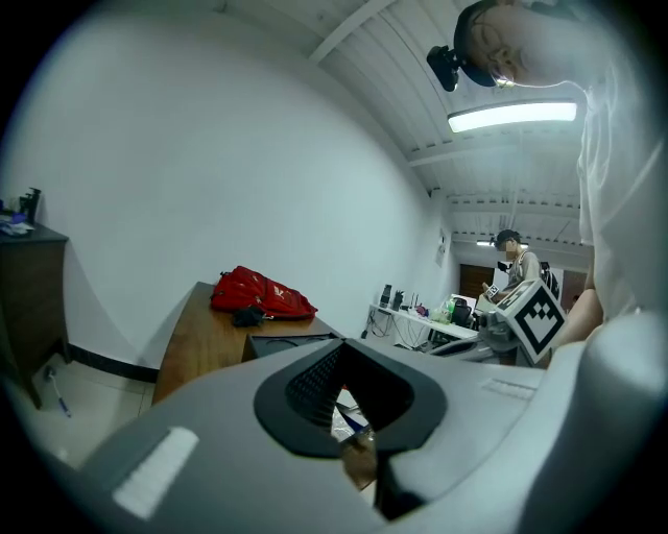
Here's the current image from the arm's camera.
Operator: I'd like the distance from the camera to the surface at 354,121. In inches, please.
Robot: Around 46.5 inches
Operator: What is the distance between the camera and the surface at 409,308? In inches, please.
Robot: Around 66.7 inches
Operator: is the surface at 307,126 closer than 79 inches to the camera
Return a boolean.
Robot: True
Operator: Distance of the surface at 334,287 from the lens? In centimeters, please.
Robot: Around 129.9 centimeters
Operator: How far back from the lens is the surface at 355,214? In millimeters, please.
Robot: Around 1340 millimeters
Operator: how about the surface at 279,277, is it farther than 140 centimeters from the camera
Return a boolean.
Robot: False
